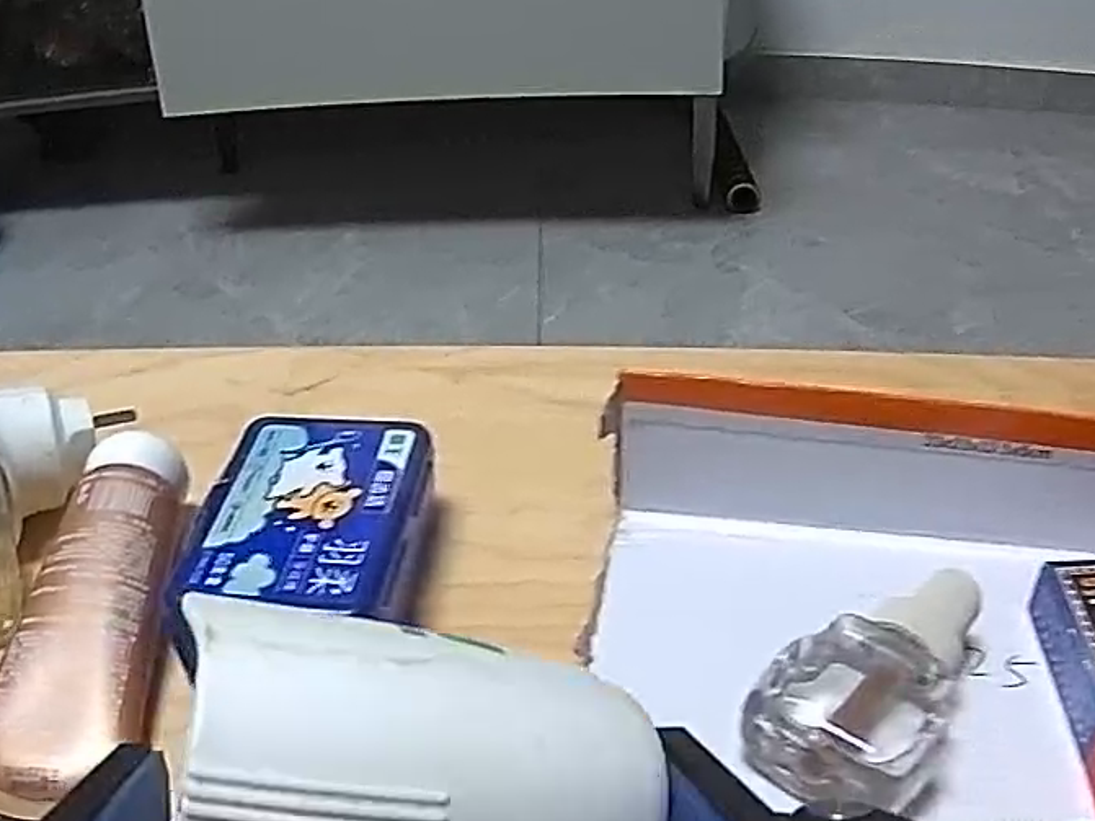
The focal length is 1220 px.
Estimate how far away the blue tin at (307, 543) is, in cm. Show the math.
True size ≈ 6.2 cm
Opposite edges: (186, 539), (423, 548)
Size in pixels = √((423 - 186)² + (548 - 539)²) = 237 px
Distance from the camera = focal length × true size / size in pixels = 1220 × 6.2 / 237 = 31.9 cm
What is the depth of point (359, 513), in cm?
31.6
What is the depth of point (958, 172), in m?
1.36
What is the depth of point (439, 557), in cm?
34.4
